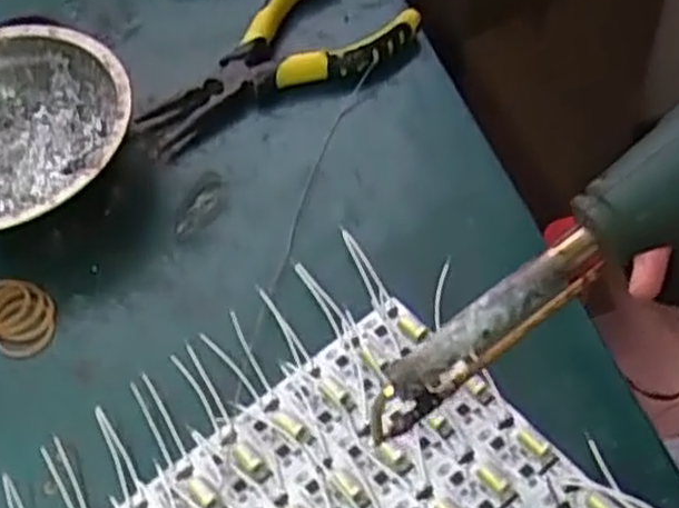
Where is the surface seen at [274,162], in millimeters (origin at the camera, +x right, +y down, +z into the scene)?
(-33, -45, 416)

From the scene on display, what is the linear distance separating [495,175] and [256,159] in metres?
0.118

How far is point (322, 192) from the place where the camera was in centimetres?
40.1

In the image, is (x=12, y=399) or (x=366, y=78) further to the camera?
(x=366, y=78)

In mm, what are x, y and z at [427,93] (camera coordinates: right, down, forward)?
(45, -81, 430)

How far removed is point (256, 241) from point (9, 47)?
6.42 inches

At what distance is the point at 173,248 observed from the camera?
0.395 metres

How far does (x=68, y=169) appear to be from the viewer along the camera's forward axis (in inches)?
16.02

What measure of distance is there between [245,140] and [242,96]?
2.3 centimetres

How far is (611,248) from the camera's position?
0.914 ft

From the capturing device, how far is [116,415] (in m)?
0.343

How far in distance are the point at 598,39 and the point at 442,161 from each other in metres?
0.550

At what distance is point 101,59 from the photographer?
1.342 feet

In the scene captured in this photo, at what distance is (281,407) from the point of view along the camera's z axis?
347 mm

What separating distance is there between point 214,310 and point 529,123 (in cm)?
64.4

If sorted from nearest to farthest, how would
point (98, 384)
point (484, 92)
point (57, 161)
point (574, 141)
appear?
point (98, 384) → point (57, 161) → point (484, 92) → point (574, 141)

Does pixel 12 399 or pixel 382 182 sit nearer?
pixel 12 399

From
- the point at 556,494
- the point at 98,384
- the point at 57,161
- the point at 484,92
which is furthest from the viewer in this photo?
the point at 484,92

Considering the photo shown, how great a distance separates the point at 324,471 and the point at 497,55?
1.956 feet

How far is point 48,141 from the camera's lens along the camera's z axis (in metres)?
0.411

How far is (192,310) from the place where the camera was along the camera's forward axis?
37.1cm

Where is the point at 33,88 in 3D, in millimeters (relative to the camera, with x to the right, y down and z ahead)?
(-159, -86, 434)

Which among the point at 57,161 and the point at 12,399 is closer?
the point at 12,399
